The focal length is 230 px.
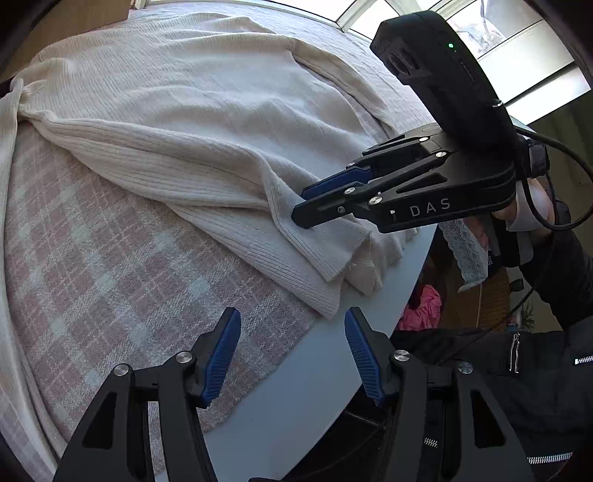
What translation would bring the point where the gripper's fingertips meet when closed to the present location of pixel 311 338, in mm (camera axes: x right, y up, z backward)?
(15, -39, -50)

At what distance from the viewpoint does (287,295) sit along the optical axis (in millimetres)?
181

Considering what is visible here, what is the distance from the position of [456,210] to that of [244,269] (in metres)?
0.147

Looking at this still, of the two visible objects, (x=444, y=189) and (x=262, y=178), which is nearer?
(x=444, y=189)

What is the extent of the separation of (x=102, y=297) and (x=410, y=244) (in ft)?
1.169

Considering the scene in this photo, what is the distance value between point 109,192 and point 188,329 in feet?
0.394

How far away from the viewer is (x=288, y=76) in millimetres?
261

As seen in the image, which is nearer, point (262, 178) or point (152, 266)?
point (152, 266)

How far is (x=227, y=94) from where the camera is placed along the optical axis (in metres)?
0.195

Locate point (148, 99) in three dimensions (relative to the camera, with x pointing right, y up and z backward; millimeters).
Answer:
(-142, 148, -152)

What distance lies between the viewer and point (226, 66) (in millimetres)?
214

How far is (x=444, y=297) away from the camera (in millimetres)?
1056

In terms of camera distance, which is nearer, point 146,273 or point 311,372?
point 146,273

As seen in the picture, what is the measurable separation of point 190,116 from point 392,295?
289mm

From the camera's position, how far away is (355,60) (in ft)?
1.656

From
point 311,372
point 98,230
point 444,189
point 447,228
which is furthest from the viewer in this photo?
point 447,228

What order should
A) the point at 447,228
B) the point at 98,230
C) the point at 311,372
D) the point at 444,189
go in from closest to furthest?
the point at 444,189, the point at 98,230, the point at 311,372, the point at 447,228

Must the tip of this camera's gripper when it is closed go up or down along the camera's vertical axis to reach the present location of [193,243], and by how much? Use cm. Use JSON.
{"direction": "up", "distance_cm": 4.0}

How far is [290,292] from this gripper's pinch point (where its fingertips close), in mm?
53

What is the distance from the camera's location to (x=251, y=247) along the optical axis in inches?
6.83

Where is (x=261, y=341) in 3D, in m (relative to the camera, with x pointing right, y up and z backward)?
(-0.024, -0.067, -0.159)

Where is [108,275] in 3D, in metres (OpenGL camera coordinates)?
(-0.126, -0.017, -0.115)

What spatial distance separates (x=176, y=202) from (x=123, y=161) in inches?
2.39

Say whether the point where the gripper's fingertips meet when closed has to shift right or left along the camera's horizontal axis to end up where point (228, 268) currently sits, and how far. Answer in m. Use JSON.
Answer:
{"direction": "left", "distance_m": 0.048}

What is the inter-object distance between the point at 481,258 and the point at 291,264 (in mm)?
1338

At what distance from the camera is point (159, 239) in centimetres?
14.1

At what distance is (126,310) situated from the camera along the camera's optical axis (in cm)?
11.7
